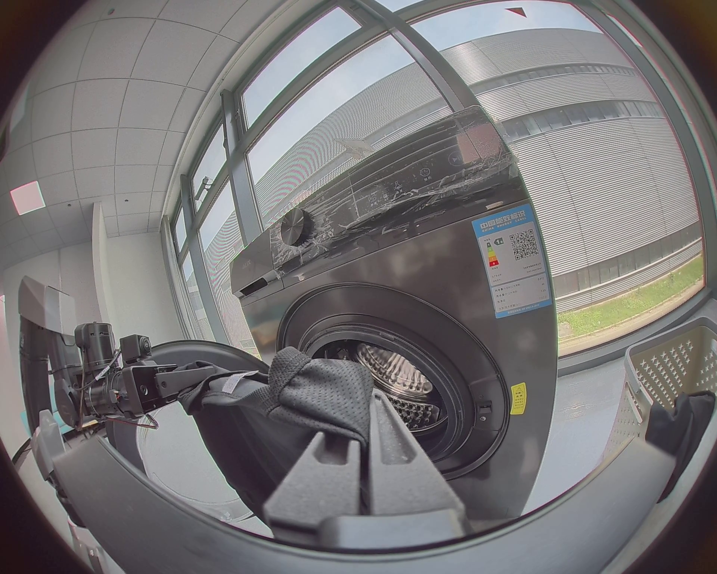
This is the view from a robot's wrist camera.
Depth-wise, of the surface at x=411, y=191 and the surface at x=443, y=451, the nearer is the surface at x=411, y=191.
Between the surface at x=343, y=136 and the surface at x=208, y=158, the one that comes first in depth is the surface at x=343, y=136.
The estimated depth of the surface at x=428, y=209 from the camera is 0.19 meters.
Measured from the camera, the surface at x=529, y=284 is 0.16 meters away.
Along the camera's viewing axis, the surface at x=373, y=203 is 0.22 meters out.
